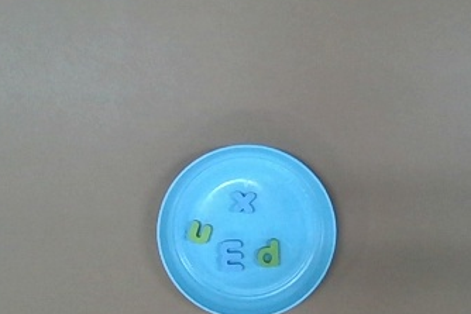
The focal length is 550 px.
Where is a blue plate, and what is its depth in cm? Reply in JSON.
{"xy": [247, 220], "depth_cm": 62.9}
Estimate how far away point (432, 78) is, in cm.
61.9
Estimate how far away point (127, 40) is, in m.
0.61
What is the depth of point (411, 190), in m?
0.63
